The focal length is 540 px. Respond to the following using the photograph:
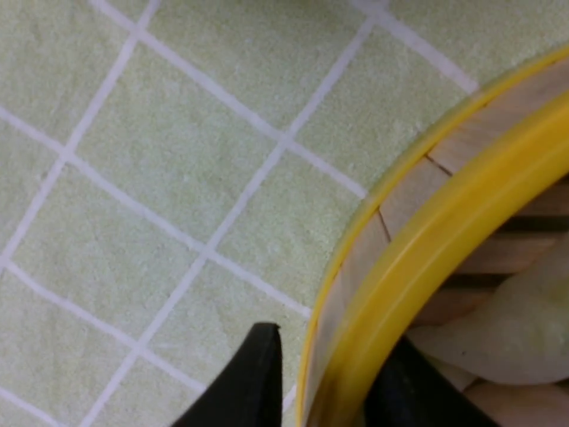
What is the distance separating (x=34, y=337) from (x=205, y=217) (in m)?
0.07

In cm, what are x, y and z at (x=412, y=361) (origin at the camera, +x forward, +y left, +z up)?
(9.4, -2.3, -2.6)

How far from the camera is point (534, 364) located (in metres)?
0.12

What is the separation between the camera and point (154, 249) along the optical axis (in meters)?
0.16

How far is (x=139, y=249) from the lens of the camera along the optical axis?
160 millimetres

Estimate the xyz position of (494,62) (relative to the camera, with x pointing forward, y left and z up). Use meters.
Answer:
(0.140, -0.055, 0.039)

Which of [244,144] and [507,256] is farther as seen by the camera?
[244,144]

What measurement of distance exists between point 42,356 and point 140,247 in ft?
0.16

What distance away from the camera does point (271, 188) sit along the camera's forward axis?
0.500 ft

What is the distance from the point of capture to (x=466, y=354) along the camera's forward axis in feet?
0.41

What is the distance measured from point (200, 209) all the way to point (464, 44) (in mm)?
84

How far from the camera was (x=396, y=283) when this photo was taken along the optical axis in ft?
0.26

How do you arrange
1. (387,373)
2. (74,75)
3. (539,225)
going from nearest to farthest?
1. (387,373)
2. (539,225)
3. (74,75)

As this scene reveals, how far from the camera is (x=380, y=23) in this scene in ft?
0.46

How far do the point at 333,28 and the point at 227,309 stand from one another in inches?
3.37

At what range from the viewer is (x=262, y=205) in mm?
154

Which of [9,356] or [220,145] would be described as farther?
[9,356]

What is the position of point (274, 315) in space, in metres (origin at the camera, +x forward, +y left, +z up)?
(0.162, 0.003, -0.031)

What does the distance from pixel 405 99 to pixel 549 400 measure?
0.08 m

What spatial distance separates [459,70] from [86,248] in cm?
11.6

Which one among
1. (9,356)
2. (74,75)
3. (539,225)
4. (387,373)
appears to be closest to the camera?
(387,373)

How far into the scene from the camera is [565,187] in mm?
126

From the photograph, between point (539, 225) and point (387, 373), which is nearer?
point (387, 373)
